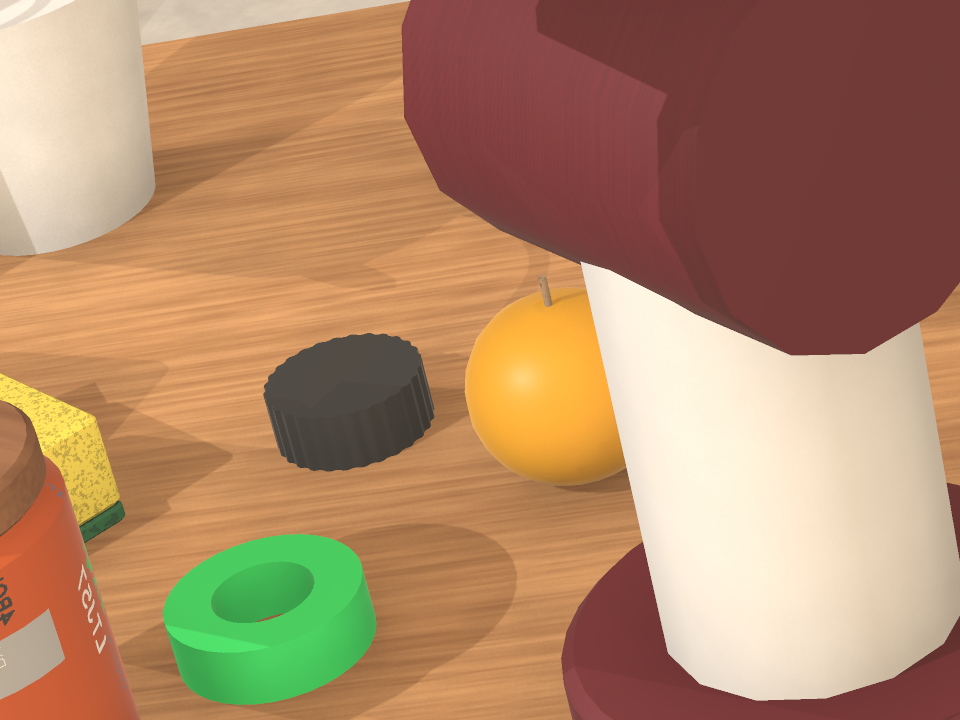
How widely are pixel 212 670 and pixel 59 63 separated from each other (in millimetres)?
331

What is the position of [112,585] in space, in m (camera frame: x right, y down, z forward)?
(-0.117, 0.072, 1.074)

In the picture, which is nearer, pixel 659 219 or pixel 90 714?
pixel 659 219

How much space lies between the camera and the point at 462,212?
49.22 inches

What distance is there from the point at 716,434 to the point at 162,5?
9.676ft

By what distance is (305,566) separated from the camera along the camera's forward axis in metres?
1.02

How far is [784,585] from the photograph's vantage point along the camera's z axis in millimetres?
867

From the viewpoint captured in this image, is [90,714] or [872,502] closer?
[872,502]

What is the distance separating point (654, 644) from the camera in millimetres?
920

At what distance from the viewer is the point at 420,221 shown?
4.104 feet

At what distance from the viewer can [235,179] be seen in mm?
1316

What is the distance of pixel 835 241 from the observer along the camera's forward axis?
0.80m

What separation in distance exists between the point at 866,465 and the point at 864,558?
2.6 centimetres

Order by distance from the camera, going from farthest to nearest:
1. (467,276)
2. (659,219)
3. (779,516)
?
(467,276) > (779,516) > (659,219)

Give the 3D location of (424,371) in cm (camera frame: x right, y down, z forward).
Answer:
(-1.8, 0.4, 112.1)

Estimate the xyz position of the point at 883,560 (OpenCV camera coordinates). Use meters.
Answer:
(0.104, 0.052, 0.869)

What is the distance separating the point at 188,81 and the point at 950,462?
1.583ft

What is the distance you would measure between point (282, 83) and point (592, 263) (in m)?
0.56

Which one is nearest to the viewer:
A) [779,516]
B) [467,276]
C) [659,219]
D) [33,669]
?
[659,219]

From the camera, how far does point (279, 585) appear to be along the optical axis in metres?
1.03

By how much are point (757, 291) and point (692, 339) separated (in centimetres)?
4.7

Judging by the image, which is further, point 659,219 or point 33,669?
point 33,669

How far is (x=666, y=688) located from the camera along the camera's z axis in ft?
2.96
